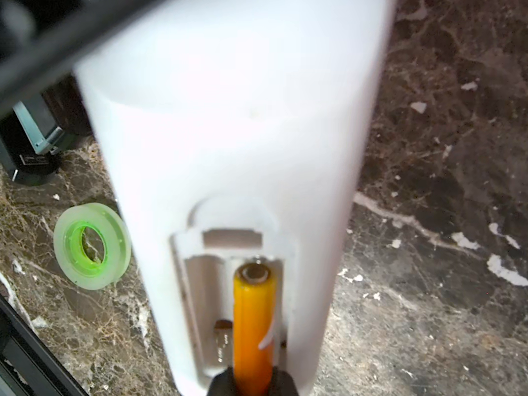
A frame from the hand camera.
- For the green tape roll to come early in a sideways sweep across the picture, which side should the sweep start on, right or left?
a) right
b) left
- b)
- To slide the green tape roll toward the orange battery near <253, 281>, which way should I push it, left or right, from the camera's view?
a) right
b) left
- a)
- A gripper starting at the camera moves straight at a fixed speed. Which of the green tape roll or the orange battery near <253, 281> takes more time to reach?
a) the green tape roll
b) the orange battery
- a)
